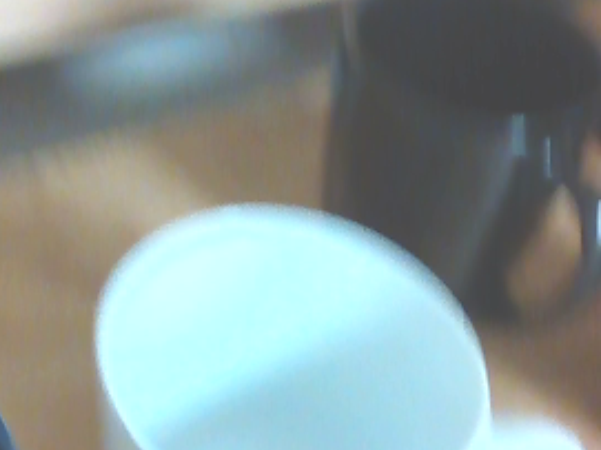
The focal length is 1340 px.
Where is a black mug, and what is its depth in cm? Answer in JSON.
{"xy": [471, 85], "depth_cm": 45.9}
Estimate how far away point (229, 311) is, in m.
0.389
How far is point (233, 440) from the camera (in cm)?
41.3
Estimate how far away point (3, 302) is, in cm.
44.8
